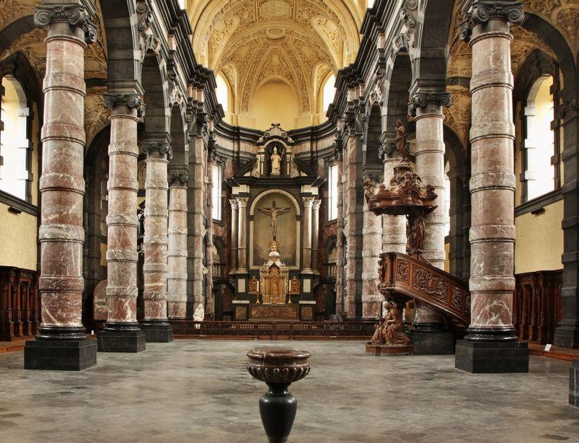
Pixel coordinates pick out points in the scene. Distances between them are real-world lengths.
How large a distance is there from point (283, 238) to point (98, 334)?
77.1ft

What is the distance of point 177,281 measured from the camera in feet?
83.4

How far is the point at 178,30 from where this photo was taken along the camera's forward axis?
22.4m

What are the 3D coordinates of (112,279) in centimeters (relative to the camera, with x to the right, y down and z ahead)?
(-420, 138, 1646)

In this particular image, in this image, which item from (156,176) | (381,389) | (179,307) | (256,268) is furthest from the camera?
(256,268)

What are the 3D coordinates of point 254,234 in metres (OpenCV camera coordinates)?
(-1.99, 0.77, 39.77)

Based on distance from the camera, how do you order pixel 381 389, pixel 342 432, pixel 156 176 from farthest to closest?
pixel 156 176
pixel 381 389
pixel 342 432

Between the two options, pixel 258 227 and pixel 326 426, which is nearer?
pixel 326 426

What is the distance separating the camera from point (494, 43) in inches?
469

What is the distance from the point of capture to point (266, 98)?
41.4 m

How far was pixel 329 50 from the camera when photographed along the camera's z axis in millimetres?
34672

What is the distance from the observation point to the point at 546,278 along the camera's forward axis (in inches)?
844

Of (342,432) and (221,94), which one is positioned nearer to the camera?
(342,432)

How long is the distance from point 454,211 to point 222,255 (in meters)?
14.3

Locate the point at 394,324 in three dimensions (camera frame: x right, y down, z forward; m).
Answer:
(2.46, 2.42, 16.34)

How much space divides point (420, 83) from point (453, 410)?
10.1 meters

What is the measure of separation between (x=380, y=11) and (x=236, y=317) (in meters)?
20.6

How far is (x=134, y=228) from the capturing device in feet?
54.6

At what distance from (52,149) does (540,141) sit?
17.3 metres

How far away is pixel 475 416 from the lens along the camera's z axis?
7503 mm

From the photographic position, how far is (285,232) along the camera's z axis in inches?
1569

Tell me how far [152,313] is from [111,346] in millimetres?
4074

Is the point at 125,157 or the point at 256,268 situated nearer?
the point at 125,157
